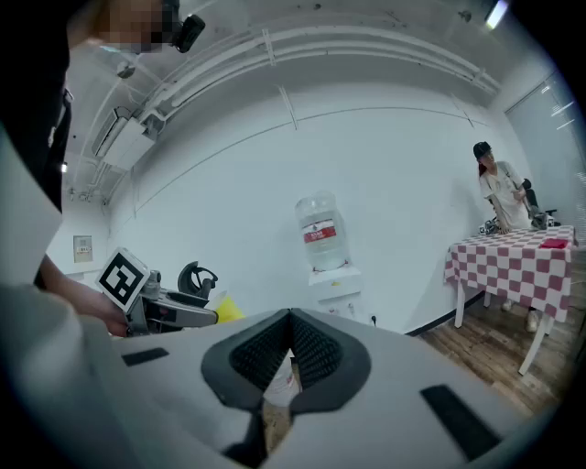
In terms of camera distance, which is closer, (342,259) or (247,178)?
(342,259)

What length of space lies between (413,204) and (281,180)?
101.8 cm

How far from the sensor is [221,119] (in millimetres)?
1082

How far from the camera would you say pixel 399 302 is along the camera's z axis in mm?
855

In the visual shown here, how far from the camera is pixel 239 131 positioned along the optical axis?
1046 mm

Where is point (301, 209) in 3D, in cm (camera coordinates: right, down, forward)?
(4.6, -15.2, 76.7)

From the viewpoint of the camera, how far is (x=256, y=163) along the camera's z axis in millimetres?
1018

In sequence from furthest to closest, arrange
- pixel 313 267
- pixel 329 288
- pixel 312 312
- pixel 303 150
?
pixel 303 150
pixel 313 267
pixel 329 288
pixel 312 312

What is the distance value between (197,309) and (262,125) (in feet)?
4.55

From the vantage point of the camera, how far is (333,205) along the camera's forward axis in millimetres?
756

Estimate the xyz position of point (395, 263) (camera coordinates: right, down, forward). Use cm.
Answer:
(73.6, 19.5, 86.5)

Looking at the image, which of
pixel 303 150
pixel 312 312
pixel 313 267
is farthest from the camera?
pixel 303 150

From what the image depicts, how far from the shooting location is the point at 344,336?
0.209 feet

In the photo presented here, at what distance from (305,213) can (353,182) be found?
477 millimetres

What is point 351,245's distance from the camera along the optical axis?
3.001 feet

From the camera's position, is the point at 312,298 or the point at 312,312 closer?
the point at 312,312

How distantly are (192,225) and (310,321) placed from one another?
1407 mm

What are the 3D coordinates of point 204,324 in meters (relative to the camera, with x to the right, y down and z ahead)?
(-0.127, 0.126, 0.159)

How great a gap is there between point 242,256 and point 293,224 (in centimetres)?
47.0

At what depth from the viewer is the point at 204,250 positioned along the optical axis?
43.03 inches

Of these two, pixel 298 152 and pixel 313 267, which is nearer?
pixel 313 267

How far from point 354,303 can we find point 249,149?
52.84 inches

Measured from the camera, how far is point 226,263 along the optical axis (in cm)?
105.8
